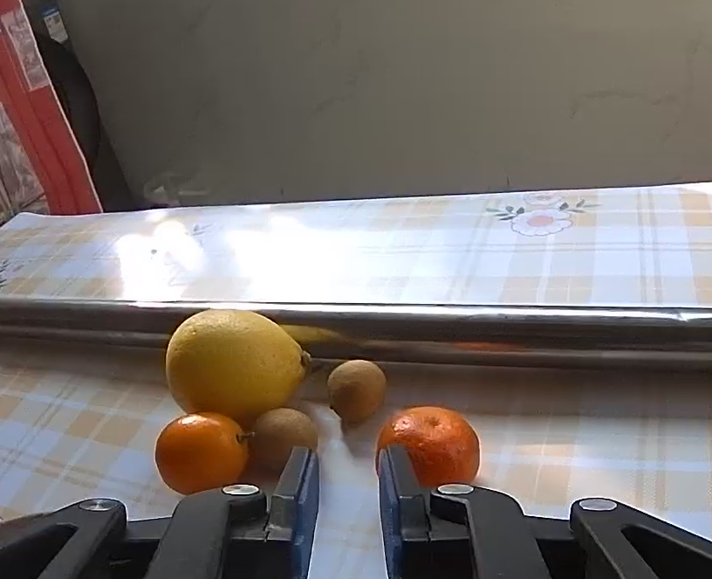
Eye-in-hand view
What's the length of the vector from the spot at (262, 354) to the spot at (587, 101)?
a) 1221 mm
b) 2548 mm
a) 1221 mm
How far off is the spot at (551, 315) from whoever took this picture?
a) 529 mm
b) 276 mm
c) 144 mm
d) 1015 mm
b) 276 mm
What's the depth to the spot at (587, 101)?
a) 1292 mm
b) 2710 mm
a) 1292 mm
What's the distance from my viewpoint to the spot at (224, 285)?
a) 247 mm
b) 429 mm
c) 744 mm
b) 429 mm
How much distance separates the camera from the spot at (371, 182)?
a) 3616 mm
b) 2397 mm
c) 5455 mm
d) 1589 mm
d) 1589 mm
Which object has the greater depth, the spot at (623, 23) or the spot at (262, 354)?
a) the spot at (262, 354)
b) the spot at (623, 23)
b) the spot at (623, 23)
How far back from the lens is the spot at (567, 423)?
a) 76 mm
b) 477 mm
c) 140 mm
d) 259 mm
d) 259 mm
